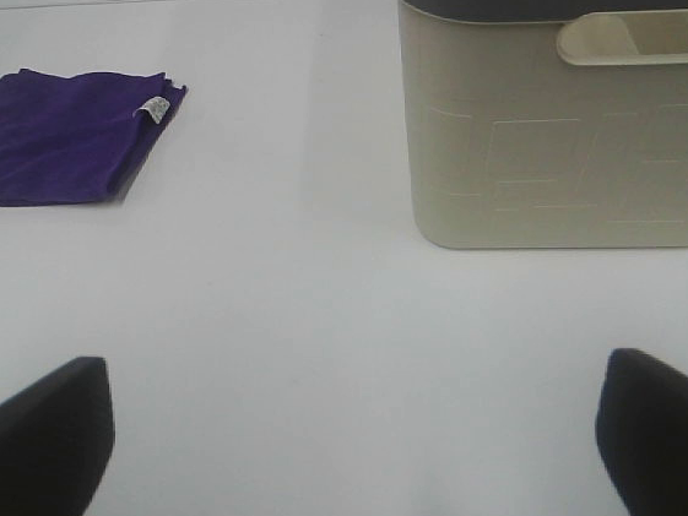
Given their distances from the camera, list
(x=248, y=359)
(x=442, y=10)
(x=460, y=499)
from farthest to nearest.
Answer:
(x=248, y=359) → (x=460, y=499) → (x=442, y=10)

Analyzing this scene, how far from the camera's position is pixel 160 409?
15.28 inches

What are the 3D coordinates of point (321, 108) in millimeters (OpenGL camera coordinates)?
(-20, 138, -561)

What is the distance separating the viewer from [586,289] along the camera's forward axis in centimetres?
42.3

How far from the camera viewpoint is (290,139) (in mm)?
537

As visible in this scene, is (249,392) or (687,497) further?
(249,392)

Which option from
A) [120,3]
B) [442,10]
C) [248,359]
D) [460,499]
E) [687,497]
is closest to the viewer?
[687,497]

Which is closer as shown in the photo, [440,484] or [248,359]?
[440,484]

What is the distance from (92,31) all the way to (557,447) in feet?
1.990

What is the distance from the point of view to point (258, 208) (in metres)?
0.488

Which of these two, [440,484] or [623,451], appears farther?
[440,484]

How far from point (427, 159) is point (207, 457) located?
22.3cm

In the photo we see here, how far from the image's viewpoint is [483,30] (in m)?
0.292

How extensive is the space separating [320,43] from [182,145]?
189 mm

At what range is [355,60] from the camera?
0.603 meters

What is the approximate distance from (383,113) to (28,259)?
12.34 inches

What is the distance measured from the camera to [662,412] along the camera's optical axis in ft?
0.330

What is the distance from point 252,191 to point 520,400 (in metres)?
0.261

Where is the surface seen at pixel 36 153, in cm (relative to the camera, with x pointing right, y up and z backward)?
(-26.1, 8.9, -52.7)

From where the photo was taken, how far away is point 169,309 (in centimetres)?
43.4

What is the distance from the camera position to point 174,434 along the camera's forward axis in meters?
0.378

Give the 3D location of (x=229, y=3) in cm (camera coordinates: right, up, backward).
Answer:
(-12.7, 28.5, -68.1)

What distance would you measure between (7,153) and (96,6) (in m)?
0.253
